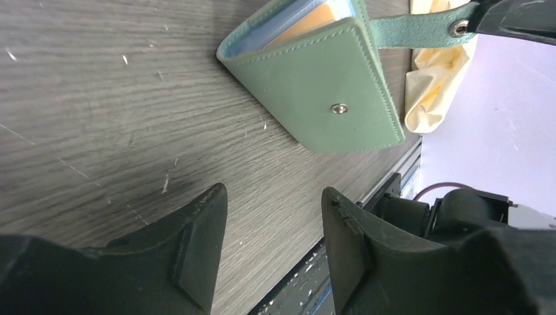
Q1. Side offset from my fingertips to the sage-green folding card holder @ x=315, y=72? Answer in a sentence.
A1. The horizontal offset in the image from the tool tip to the sage-green folding card holder is 2.1 centimeters to the right.

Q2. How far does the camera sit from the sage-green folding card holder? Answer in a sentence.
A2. Measured from the camera, the sage-green folding card holder is 13.9 centimeters away.

